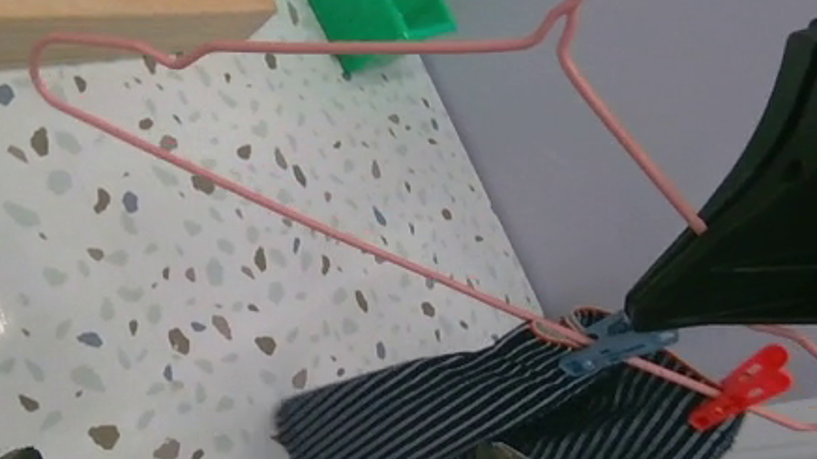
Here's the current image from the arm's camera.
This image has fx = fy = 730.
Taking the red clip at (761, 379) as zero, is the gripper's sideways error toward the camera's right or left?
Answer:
left
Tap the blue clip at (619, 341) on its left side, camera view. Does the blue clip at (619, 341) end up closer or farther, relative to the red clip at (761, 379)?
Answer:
closer
